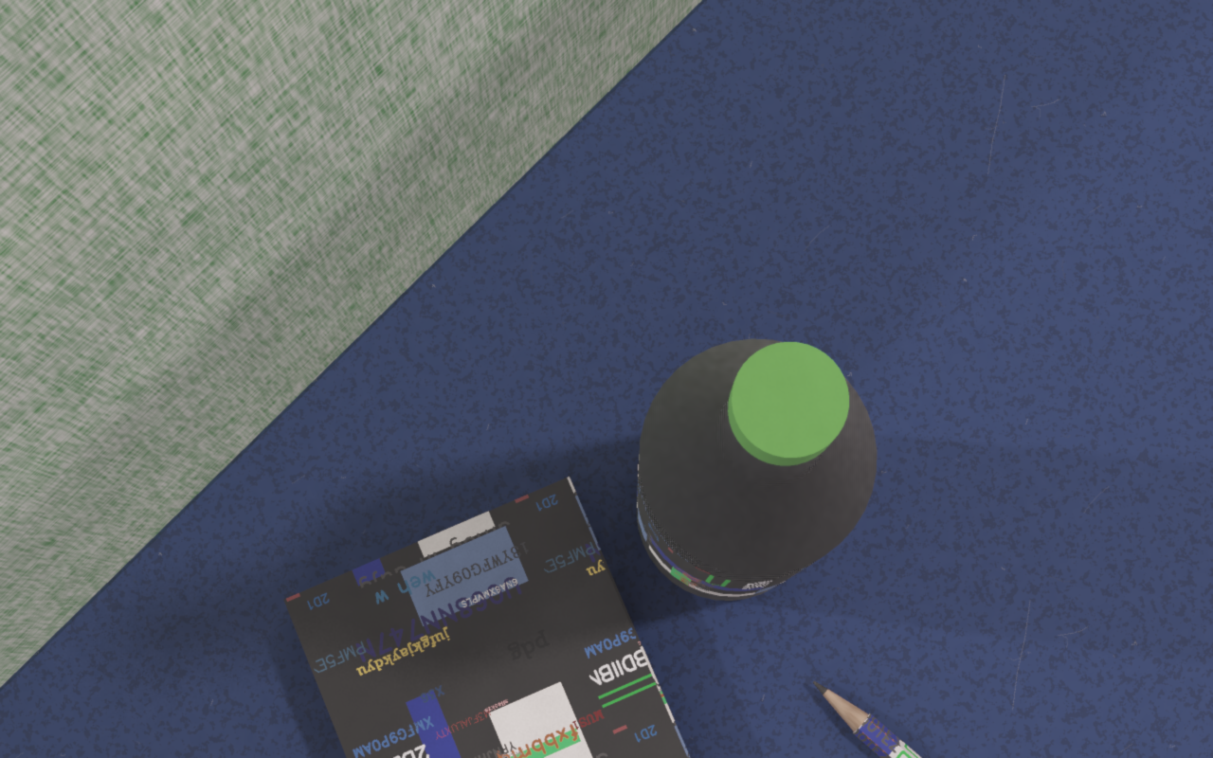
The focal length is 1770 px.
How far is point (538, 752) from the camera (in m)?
0.711
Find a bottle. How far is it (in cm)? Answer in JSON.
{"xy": [751, 467], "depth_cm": 48.7}
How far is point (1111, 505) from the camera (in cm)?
74.7
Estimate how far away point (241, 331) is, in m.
1.136
